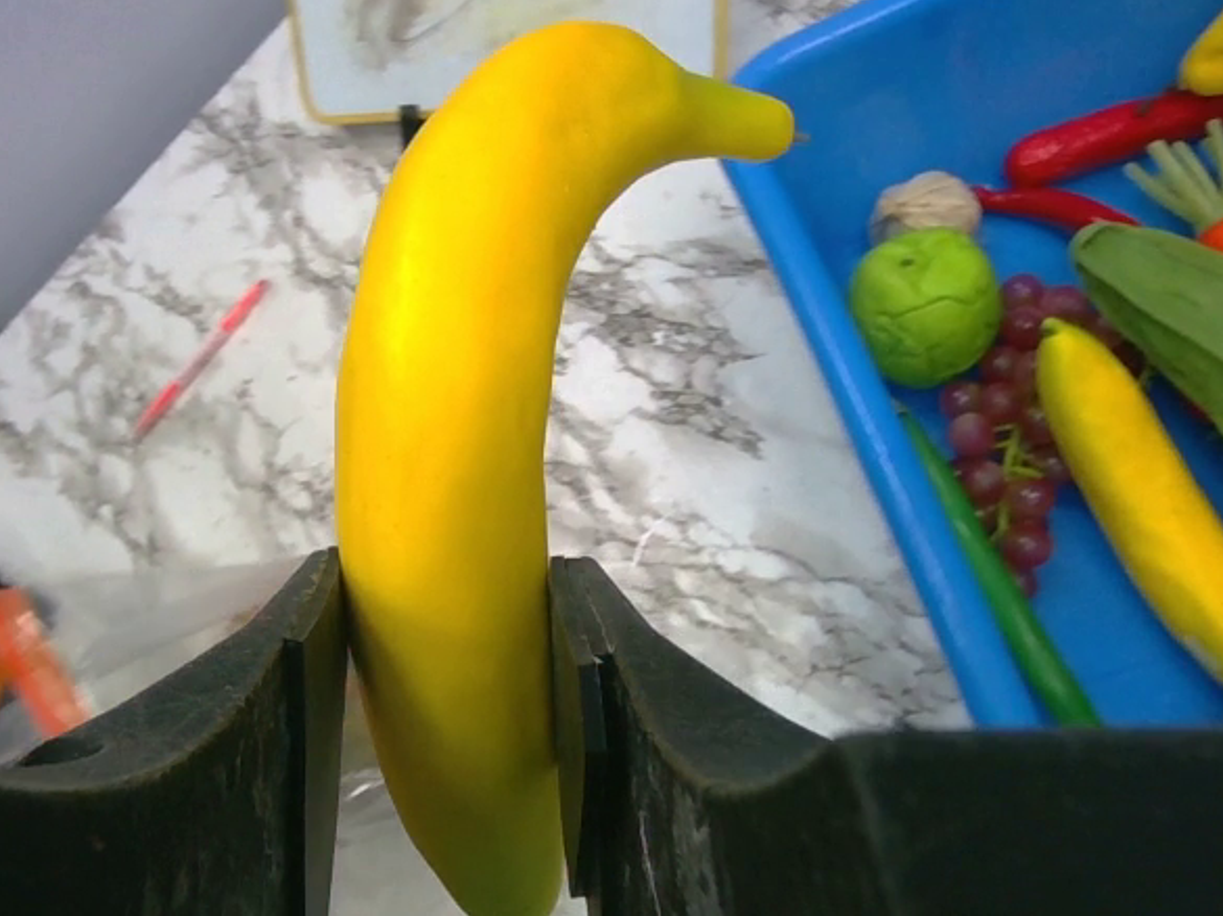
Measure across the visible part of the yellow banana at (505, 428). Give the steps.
Physical span: about 12.7 cm
Endpoints: (392, 792), (630, 30)
Apparent span = sqrt((630 - 392)^2 + (792 - 30)^2) = 798 px
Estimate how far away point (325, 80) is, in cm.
62.3
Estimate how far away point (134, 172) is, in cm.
77.4
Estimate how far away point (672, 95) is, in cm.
15.1
